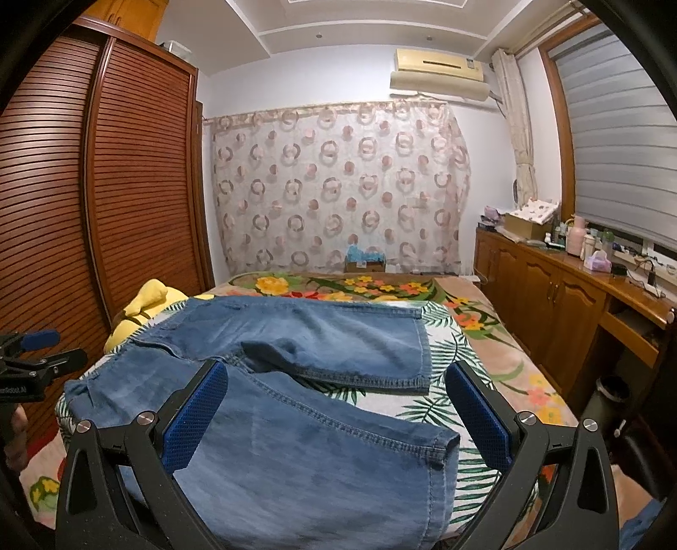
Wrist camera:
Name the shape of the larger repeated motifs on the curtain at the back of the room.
Rings
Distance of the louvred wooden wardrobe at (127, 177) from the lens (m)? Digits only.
0.81
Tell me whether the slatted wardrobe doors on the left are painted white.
No, they are reddish brown.
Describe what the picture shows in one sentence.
A gripper with blue-padded jaws is held in front of a bed with a pair of jeans or similar denim garment spread out on it, in a bedroom with wooden furniture and a patterned curtain.
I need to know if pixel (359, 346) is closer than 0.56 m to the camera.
Yes.
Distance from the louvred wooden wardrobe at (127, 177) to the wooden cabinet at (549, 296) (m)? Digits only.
2.17
